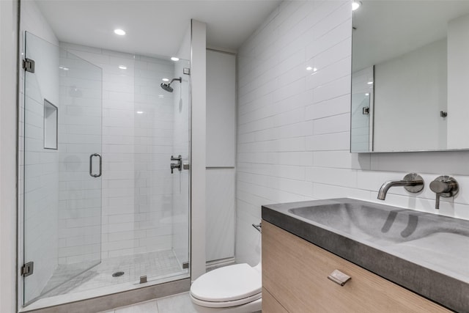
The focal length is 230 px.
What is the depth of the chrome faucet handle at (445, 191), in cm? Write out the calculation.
Edge pixels: (434, 204), (458, 185)
Real size ≈ 11.2 cm
Apparent size = √((458 − 434)² + (204 − 185)²) = 31 px
Depth = focal length × real size ÷ apparent size = 230 × 11.2 ÷ 31 = 83.1 cm
